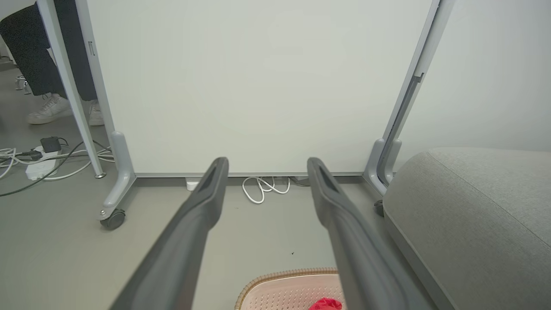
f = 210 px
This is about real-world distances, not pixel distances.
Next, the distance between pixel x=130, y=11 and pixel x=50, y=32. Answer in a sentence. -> Between pixel x=130, y=11 and pixel x=50, y=32, the distance is 32.6 cm.
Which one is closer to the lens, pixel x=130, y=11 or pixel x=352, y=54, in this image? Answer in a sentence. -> Comparing pixel x=130, y=11 and pixel x=352, y=54, the smaller distance from the camera belongs to pixel x=130, y=11.
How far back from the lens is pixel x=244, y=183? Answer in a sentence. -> Measured from the camera, pixel x=244, y=183 is 88.4 cm away.
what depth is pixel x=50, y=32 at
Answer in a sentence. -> By my estimate, pixel x=50, y=32 is 60.0 cm from the camera.
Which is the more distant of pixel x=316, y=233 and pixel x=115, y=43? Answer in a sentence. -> For pixel x=316, y=233 versus pixel x=115, y=43, the deeper object is pixel x=316, y=233.
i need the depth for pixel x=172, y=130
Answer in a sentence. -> Pixel x=172, y=130 is at a depth of 69.7 cm.
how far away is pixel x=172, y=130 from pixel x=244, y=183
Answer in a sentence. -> Taking depth into account, pixel x=244, y=183 and pixel x=172, y=130 are 35.1 cm apart.
